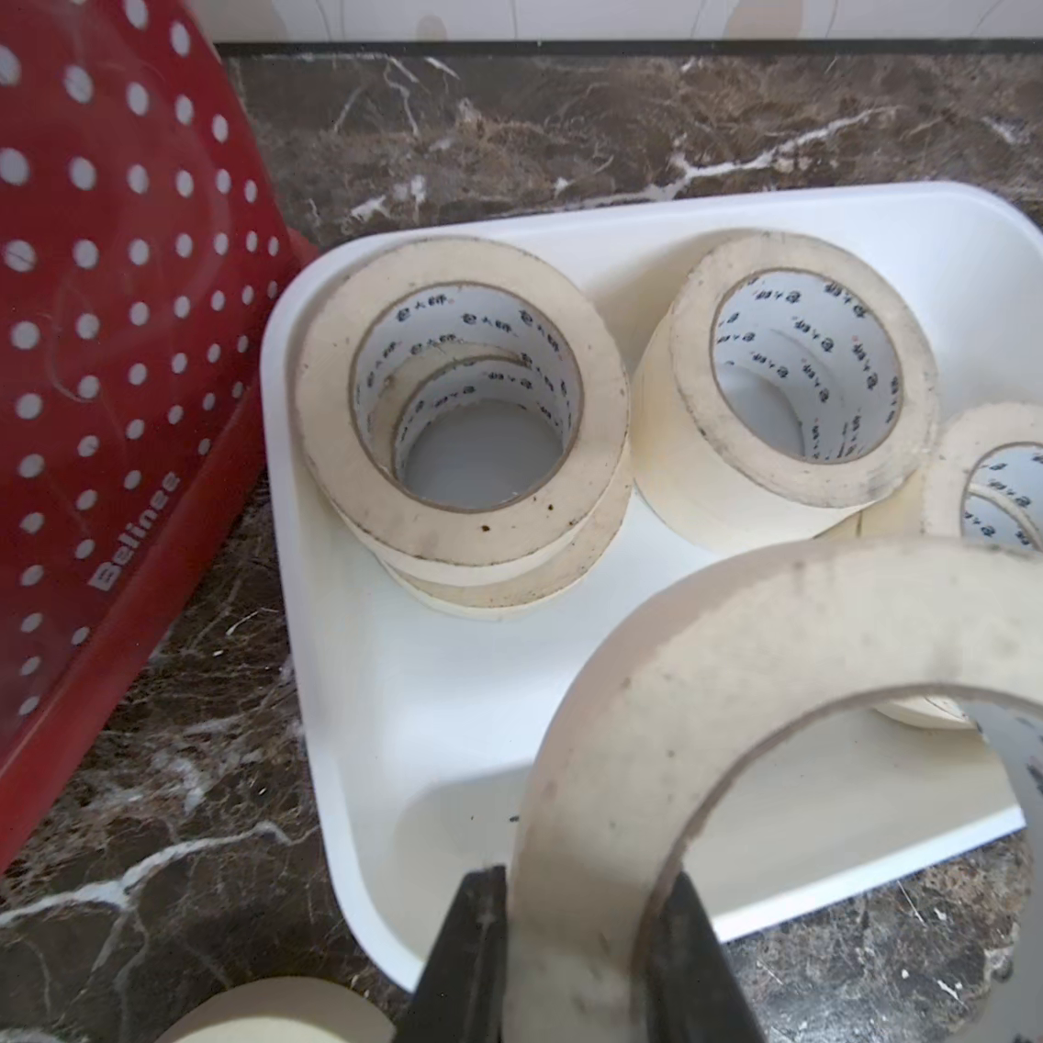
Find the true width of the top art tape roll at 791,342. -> about 10.8 centimetres
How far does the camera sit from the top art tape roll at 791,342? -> about 29.1 centimetres
